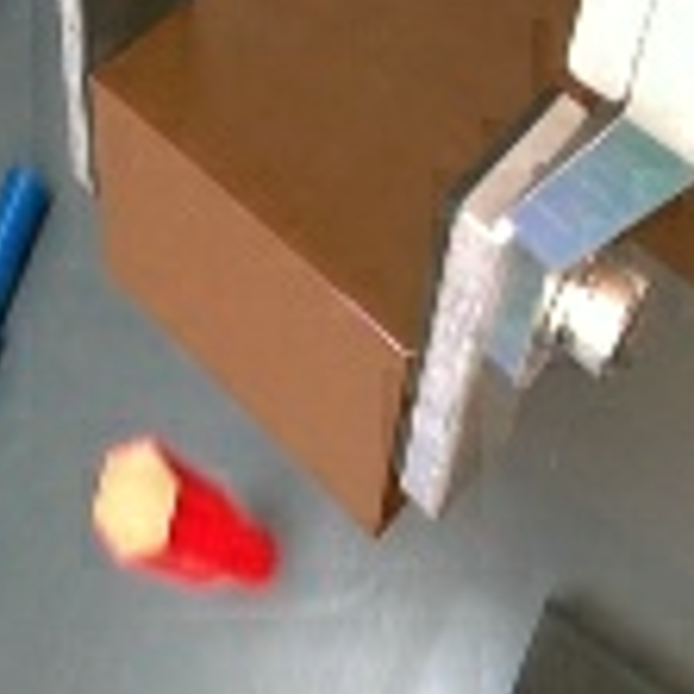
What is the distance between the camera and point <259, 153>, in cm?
15.2 cm
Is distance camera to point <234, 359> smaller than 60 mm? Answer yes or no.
No
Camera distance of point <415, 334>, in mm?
135 mm
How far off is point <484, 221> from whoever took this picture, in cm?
11.6 cm
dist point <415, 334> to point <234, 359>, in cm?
3.6 cm
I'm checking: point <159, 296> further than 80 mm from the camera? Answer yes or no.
Yes
